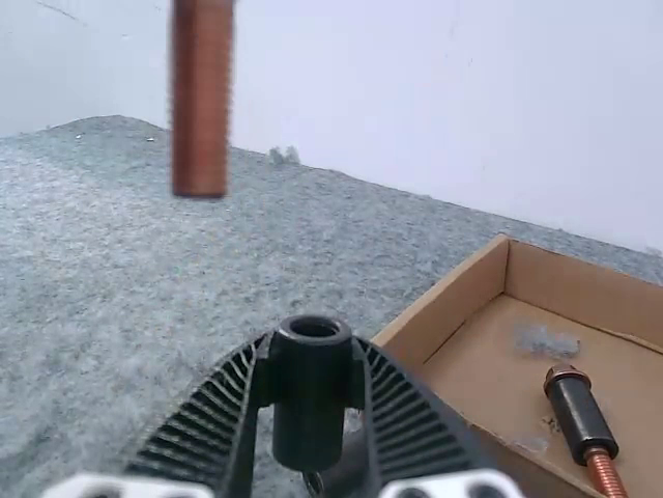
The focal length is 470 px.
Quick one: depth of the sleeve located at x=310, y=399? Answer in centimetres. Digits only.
10.6
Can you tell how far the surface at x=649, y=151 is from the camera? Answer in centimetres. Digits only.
35.1
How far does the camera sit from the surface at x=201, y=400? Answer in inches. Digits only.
3.6
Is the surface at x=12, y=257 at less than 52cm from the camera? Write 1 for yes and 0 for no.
1
